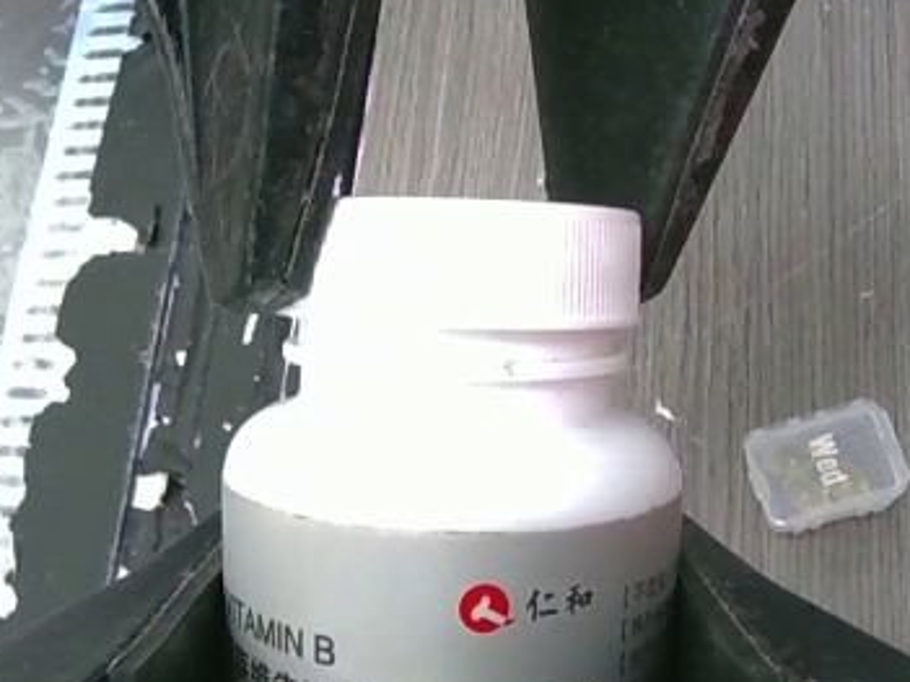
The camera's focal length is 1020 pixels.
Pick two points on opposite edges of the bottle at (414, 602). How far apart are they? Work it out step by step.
Actual size ≈ 4.5 cm
Opposite edges: (226, 602), (670, 602)
Size in pixels = 670 - 226 = 444 px
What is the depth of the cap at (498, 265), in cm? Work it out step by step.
Actual size ≈ 3.2 cm
Opposite edges: (318, 261), (640, 269)
Size in pixels = √((640 - 318)² + (269 - 261)²) = 322 px
Distance = focal length × actual size / size in pixels = 1020 × 3.2 / 322 = 10.1 cm
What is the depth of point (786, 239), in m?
0.32
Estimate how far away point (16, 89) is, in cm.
41.1
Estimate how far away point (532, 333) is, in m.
0.10
